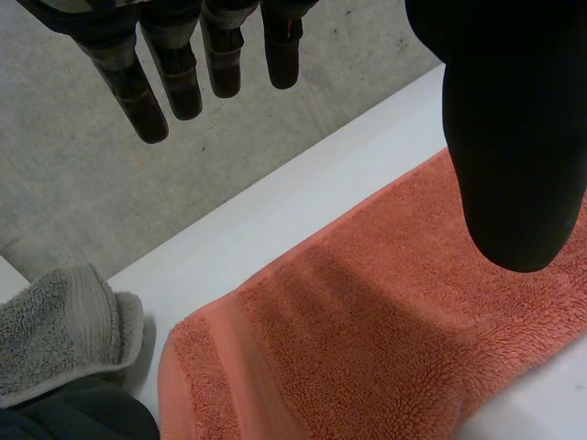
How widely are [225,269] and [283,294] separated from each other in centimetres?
12.3

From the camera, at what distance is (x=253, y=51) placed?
0.603 meters

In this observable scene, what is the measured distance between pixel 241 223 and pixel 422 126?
26.8 cm

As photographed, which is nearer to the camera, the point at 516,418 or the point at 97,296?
the point at 516,418

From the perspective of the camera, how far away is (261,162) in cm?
65.8

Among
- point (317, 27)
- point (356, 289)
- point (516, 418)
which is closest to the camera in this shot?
point (516, 418)

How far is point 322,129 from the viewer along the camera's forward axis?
0.675 meters

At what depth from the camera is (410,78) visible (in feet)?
2.299

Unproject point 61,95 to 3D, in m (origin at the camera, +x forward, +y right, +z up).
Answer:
(0.537, -0.350, 0.192)

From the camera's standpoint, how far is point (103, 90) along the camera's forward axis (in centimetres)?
55.2

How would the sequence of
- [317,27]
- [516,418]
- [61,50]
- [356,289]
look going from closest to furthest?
1. [516,418]
2. [356,289]
3. [61,50]
4. [317,27]

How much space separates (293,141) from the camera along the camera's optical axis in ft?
2.180

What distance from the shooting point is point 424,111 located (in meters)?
0.501

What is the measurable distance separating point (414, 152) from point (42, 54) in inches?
21.15

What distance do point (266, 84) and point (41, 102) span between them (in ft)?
1.134

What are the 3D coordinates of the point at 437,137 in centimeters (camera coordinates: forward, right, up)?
(39.8, 15.8, 9.6)

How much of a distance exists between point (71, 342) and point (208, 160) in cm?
42.9

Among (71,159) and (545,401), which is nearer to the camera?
(545,401)

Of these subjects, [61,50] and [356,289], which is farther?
[61,50]

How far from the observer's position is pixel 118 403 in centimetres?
18.9

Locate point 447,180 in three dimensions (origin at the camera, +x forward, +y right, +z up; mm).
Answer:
(317, 135, 38)

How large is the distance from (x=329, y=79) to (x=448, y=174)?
40.5 centimetres

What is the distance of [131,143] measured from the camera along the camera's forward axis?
22.99 inches
